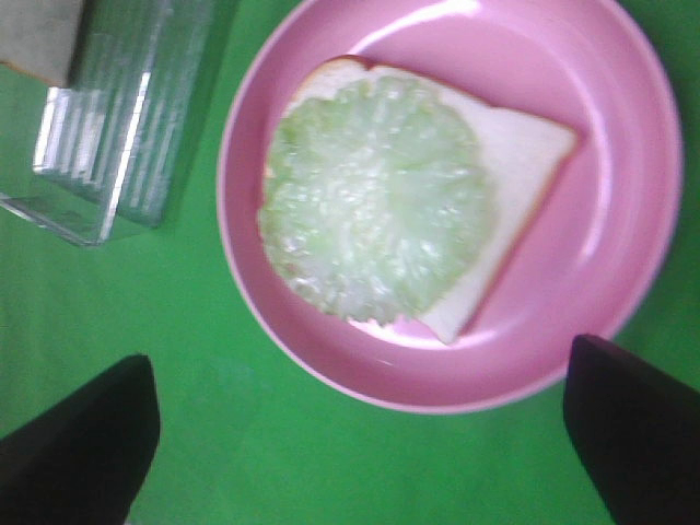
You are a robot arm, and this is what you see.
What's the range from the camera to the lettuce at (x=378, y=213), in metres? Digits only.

0.253

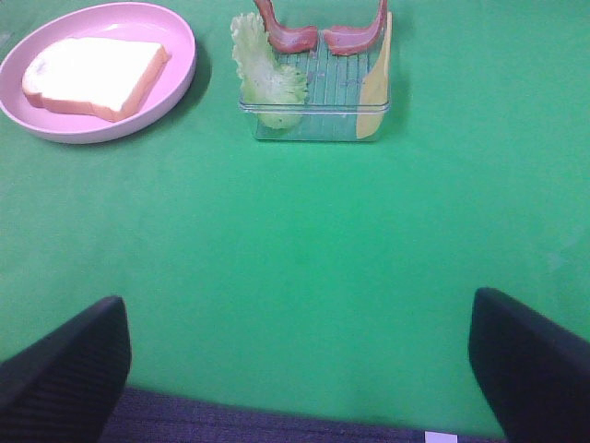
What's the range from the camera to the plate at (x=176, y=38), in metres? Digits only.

0.511

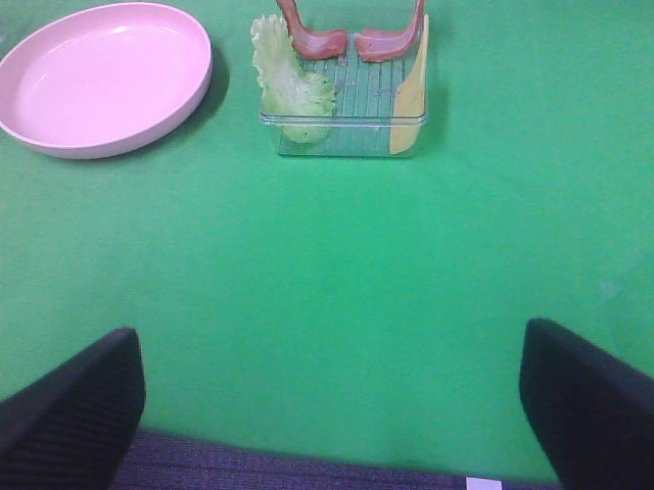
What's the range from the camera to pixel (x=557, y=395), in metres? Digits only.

0.105

